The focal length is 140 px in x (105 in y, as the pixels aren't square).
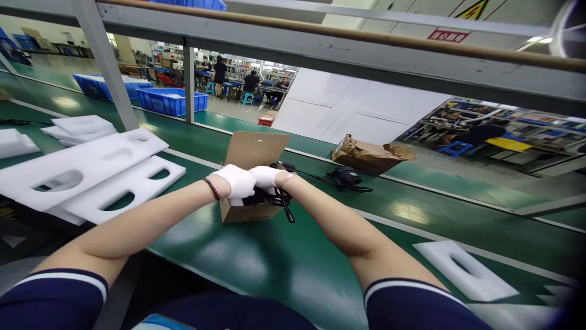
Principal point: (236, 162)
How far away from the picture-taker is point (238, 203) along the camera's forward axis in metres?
0.35

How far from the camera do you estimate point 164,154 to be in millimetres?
664

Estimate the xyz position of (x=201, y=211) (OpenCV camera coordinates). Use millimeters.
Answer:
(-123, 225, 495)

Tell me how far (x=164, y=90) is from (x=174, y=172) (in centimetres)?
123.1

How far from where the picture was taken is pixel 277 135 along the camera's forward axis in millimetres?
363

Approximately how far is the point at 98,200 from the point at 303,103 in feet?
6.46

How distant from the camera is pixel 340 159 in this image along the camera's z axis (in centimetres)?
86.3

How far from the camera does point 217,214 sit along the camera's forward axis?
522 mm

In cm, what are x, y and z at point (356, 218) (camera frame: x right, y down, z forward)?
(19.5, 12.0, 23.1)

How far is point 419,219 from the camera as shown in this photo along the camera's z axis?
0.62 m

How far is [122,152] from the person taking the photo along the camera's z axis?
1.574ft

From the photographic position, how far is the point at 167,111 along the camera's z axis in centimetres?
109.4

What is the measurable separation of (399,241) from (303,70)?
188.6cm

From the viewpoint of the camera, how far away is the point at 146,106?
1.11 meters

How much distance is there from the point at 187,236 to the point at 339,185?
0.72 m

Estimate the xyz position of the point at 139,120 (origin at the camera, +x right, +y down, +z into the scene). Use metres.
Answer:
(-0.791, -0.452, 1.161)
